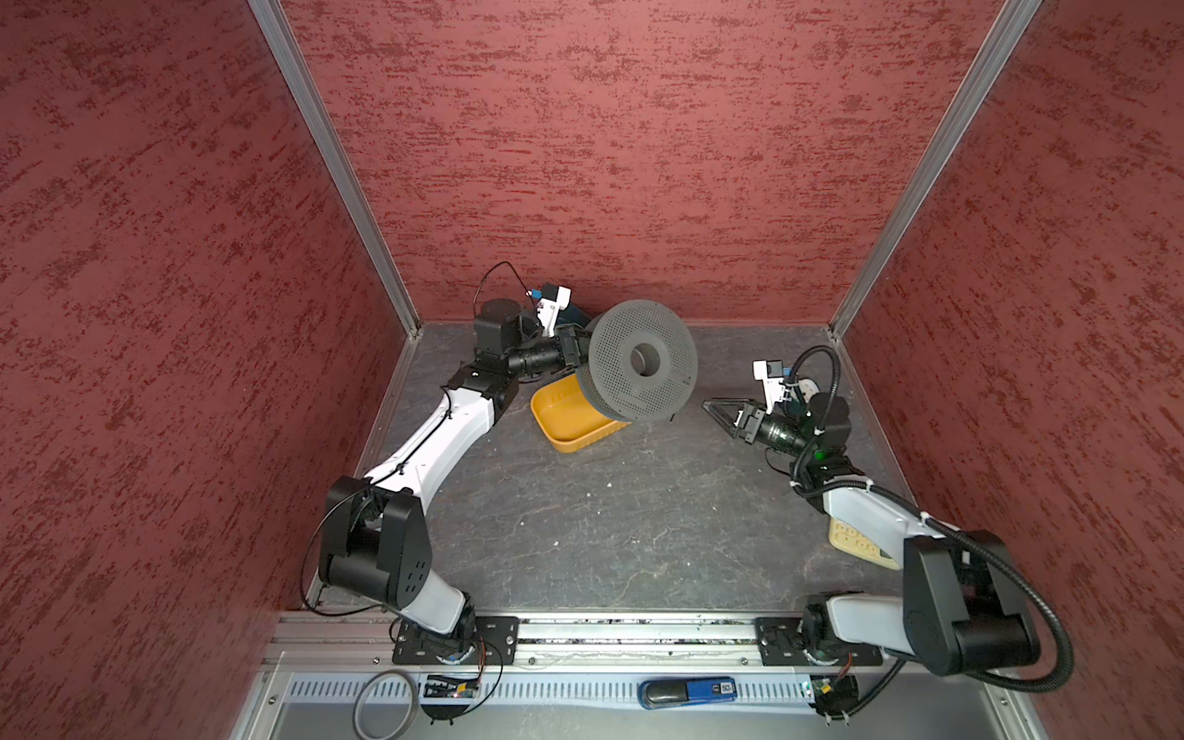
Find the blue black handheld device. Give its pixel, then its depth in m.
(652, 693), 0.668 m
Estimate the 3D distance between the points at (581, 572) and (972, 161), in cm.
105.1
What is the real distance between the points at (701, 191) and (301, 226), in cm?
78.5
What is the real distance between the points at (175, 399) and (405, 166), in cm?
59.0
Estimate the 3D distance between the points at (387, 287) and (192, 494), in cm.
65.9
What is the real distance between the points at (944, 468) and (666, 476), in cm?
54.6
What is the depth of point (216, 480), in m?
0.649
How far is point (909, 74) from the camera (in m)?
0.793
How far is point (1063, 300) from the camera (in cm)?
65.8
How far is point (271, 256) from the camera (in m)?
0.749
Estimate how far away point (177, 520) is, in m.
0.590
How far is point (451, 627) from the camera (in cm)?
64.3
